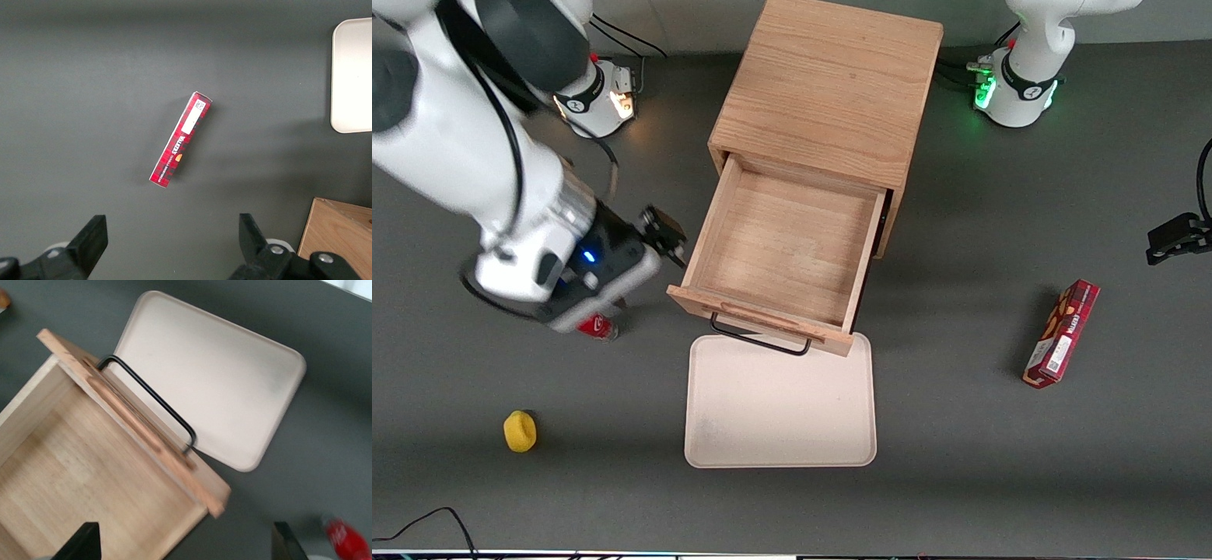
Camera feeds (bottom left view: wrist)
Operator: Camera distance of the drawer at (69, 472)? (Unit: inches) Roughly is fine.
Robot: 16 inches
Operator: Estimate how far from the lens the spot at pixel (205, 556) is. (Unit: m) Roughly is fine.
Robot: 0.61 meters
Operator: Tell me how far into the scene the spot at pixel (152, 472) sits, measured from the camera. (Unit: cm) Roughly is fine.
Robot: 38 centimeters
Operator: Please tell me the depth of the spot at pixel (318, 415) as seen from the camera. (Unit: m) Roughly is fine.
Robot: 0.58 meters
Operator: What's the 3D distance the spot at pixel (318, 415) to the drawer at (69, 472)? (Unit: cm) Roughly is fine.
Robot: 47 centimeters
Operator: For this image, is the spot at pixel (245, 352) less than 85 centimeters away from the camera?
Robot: Yep
